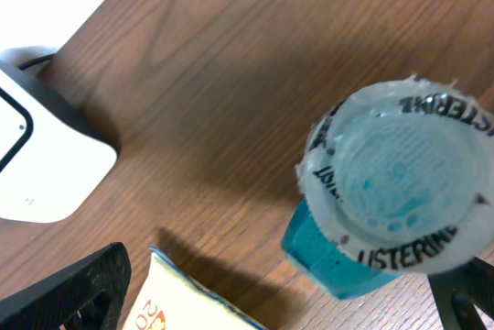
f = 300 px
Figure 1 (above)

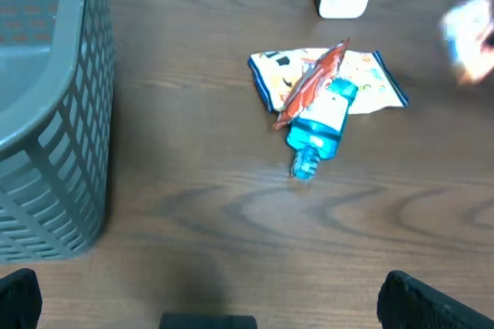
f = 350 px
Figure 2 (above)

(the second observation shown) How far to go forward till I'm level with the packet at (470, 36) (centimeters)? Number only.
33.0
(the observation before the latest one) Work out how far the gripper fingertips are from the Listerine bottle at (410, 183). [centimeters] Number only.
5.2
